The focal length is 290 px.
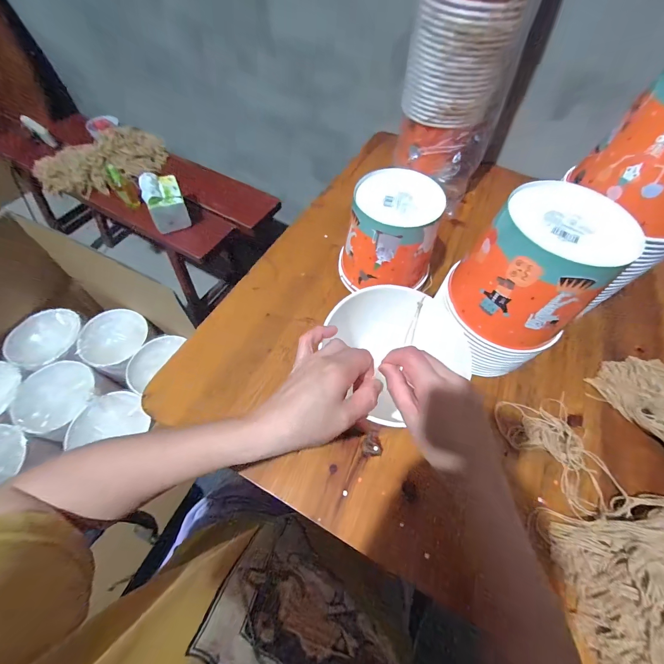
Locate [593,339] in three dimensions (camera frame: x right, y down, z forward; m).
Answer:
(0.444, 0.012, 0.501)

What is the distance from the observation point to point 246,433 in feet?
0.790

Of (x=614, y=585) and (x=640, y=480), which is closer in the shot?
(x=614, y=585)

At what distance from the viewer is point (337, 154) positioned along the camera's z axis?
96.6 cm

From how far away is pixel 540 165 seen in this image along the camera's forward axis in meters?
0.682

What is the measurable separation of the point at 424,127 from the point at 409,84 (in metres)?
0.079

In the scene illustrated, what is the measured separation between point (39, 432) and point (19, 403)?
0.372 ft

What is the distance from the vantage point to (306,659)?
21.1cm

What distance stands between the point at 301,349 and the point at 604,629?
41.8 centimetres

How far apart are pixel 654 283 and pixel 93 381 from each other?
48.32 inches

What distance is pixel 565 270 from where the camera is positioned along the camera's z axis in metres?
0.281

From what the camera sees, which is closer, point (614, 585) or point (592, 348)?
point (614, 585)

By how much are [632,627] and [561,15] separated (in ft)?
2.935

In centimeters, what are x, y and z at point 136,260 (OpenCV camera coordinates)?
(-102.5, -37.7, 154.7)

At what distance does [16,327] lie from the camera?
0.757 m

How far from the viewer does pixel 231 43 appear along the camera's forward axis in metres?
0.812

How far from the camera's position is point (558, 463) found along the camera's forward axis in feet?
1.275

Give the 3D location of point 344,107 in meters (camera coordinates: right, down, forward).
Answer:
(0.039, -0.678, 0.893)

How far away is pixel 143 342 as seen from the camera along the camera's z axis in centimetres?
75.5

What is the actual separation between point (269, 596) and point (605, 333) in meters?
0.624

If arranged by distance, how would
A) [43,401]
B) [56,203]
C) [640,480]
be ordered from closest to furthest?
[640,480], [43,401], [56,203]

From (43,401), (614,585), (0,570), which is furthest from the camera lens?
(43,401)

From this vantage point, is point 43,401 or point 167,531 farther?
point 43,401
